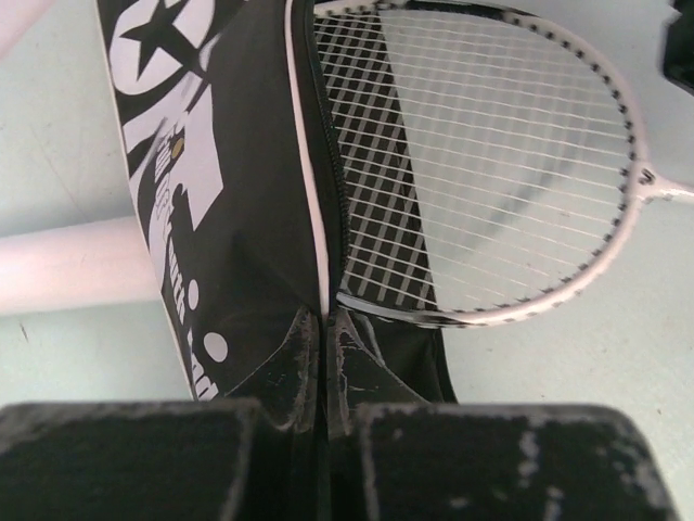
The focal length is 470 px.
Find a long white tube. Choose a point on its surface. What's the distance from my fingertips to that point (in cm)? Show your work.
Where the fingertips would meet: pixel (326, 317), depth ≈ 14.9 cm
Long white tube: pixel (77, 266), depth ≈ 35.5 cm
Ahead = object depth - fingertip depth = 35.5 - 14.9 = 20.6 cm
Right of the fingertips ≈ -19.3 cm
Down from the fingertips ≈ -1.4 cm
Straight-line distance = sqrt(ahead^2 + right^2 + down^2) = sqrt(20.6^2 + (-19.3)^2 + (-1.4)^2) = 28.3 cm
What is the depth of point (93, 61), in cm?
44.6
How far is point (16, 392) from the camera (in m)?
0.413
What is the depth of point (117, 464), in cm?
3.2
